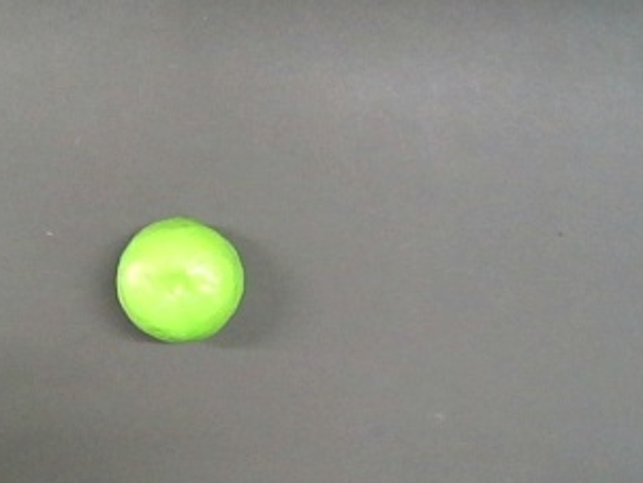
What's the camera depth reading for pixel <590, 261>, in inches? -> About 22.6 inches from the camera.
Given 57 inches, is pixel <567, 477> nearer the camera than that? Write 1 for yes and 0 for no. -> 1
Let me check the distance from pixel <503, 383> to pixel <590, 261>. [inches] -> About 3.9 inches.
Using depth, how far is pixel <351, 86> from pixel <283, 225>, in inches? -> Roughly 3.9 inches.
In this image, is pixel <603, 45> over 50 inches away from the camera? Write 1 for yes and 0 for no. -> 0
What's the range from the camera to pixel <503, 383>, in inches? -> 22.8 inches.
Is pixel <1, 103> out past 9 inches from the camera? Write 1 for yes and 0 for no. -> 1
